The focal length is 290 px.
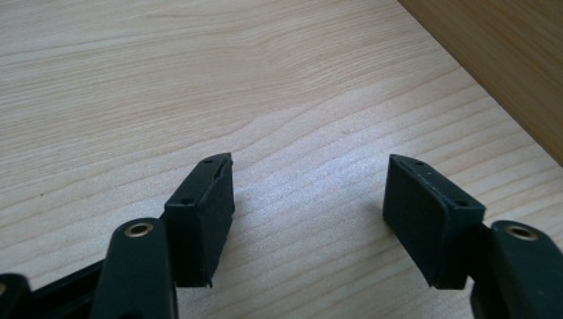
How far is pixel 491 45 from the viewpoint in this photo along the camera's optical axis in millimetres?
128

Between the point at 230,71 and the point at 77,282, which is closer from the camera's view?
the point at 77,282

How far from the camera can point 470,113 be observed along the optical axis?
131mm

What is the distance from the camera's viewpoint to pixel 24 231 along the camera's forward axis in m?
0.104

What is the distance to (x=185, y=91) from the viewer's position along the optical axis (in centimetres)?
13.8

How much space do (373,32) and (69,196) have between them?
166 millimetres

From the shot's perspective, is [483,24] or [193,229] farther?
[483,24]

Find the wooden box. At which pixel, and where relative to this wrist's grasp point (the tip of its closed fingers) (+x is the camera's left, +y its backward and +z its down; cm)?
(505,60), offset (-8.8, -1.1, -5.1)

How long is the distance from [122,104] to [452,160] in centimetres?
14.8

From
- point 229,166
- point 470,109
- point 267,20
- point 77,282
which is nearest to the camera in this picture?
point 77,282

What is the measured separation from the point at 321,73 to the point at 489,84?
0.079m

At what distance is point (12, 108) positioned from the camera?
5.25 inches

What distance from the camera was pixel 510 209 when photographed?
0.355 feet

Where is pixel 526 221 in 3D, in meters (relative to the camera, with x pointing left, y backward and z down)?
(-0.091, -0.106, 0.023)

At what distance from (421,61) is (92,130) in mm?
162

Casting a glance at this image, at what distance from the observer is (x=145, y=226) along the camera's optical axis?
6.6 cm

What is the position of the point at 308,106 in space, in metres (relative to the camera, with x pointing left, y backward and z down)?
(-0.012, -0.133, -0.024)

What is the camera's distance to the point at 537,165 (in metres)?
0.118
